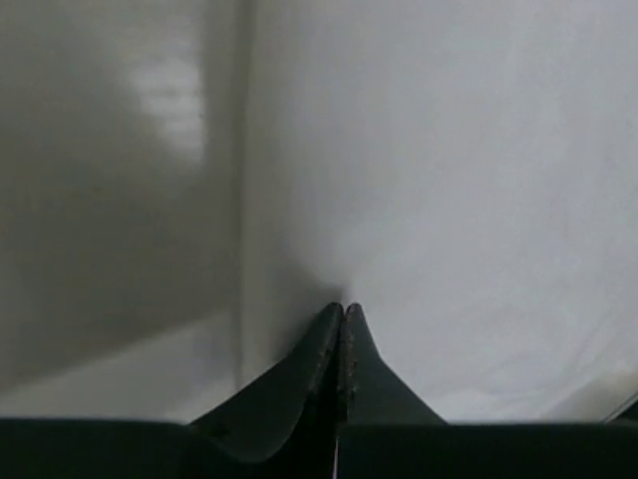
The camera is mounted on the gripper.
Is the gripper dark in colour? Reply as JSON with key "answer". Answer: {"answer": "yes"}
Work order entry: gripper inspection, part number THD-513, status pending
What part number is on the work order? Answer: The part number is THD-513.
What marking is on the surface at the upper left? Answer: A bright, blurry patch of reflected light
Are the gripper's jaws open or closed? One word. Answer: Closed
What distance separates the spot at (523, 97) from the spot at (433, 332)? No need to be exact. Answer: 8 cm
